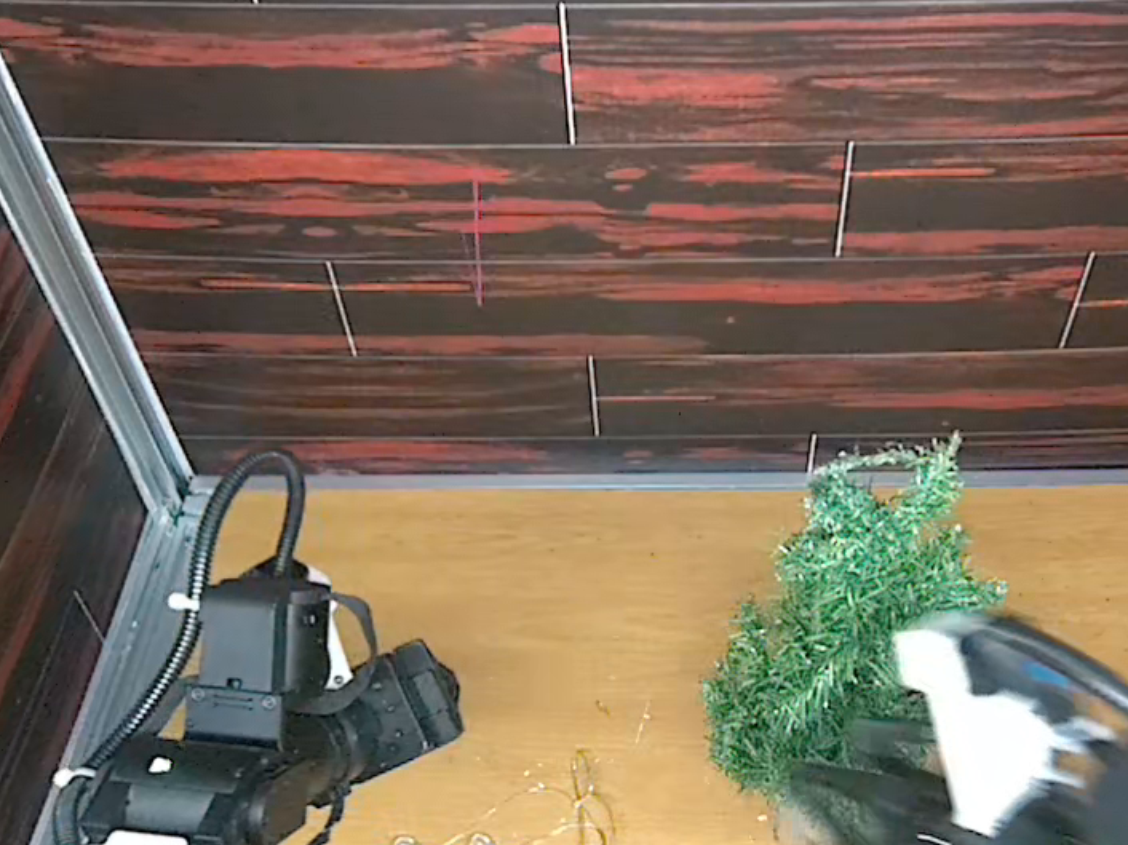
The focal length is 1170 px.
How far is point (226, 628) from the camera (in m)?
0.583
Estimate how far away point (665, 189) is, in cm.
97.5
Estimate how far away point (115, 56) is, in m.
0.903
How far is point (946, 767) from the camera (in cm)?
51.7
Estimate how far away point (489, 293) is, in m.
1.062
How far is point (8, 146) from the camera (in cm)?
93.6
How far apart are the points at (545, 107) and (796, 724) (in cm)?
52.8
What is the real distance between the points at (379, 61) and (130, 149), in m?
0.235
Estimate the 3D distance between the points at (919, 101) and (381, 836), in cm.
73.2
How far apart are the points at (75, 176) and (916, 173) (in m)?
0.703
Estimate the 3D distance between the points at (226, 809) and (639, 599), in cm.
63.6
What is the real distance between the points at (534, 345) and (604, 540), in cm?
20.2
